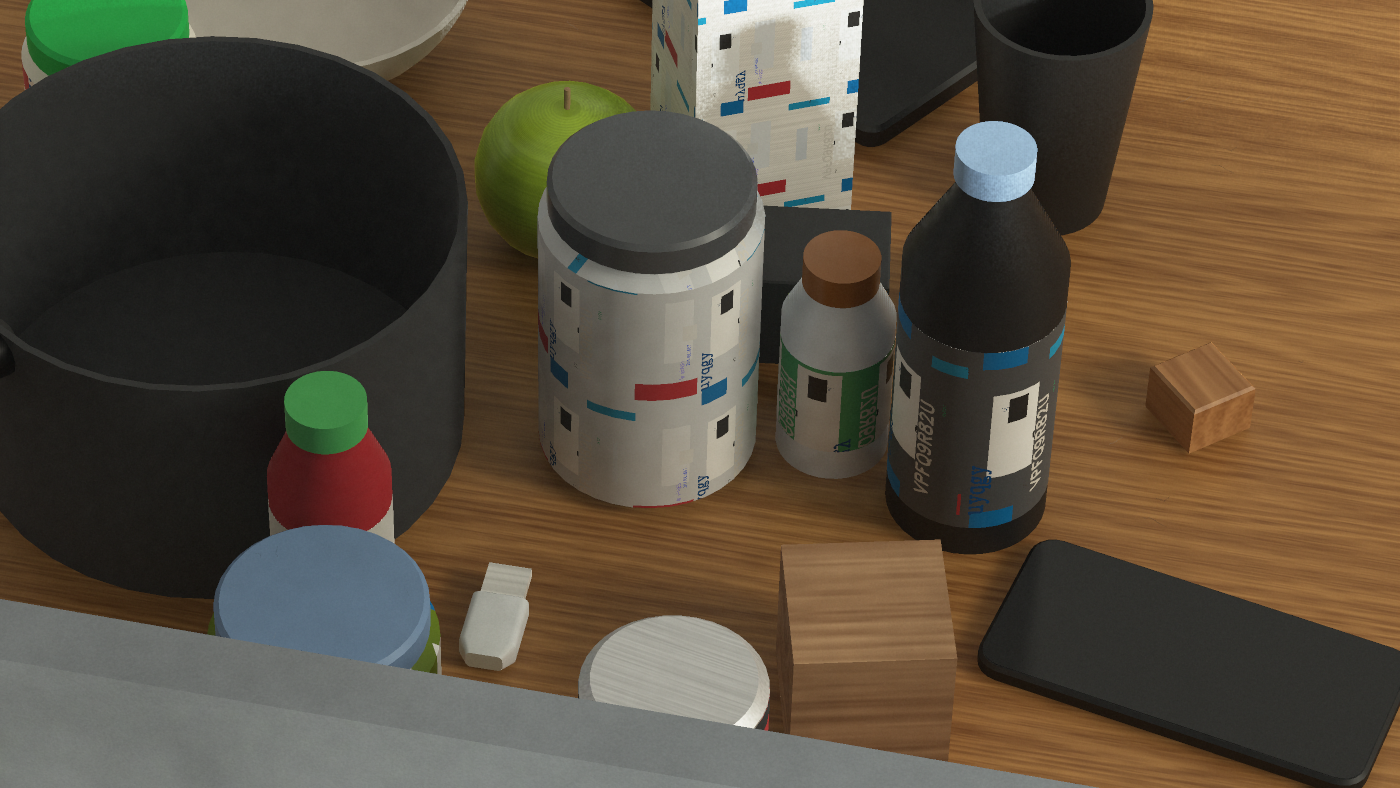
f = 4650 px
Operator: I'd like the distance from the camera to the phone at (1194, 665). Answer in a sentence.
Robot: It's about 1.76 m away.
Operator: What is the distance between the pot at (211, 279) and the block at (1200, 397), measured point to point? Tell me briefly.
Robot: 0.41 m
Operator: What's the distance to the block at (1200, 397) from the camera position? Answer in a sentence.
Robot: That's 1.84 m.
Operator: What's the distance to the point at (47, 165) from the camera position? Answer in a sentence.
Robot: It's roughly 1.84 m from the lens.
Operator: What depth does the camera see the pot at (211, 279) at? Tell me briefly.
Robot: Close to 1.90 m.
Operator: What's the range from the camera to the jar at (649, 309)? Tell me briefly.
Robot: 1.74 m, roughly.
